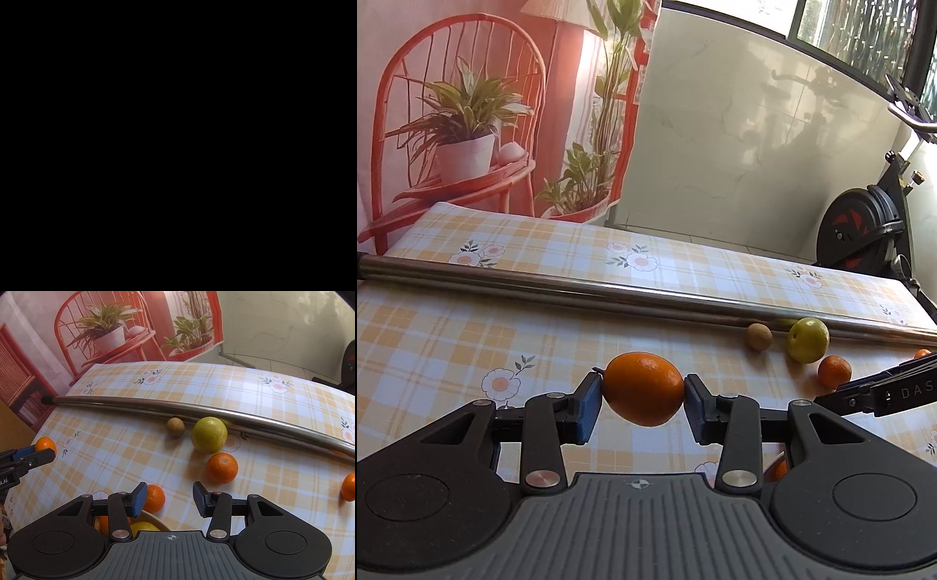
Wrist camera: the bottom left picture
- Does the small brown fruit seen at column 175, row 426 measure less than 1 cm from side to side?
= No
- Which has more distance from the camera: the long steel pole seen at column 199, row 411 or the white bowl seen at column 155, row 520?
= long steel pole
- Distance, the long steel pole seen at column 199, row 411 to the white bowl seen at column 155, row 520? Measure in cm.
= 15.3
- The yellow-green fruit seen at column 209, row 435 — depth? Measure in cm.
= 19.0
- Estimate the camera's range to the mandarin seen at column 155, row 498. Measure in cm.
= 18.2
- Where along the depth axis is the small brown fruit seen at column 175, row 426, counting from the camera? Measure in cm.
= 23.4
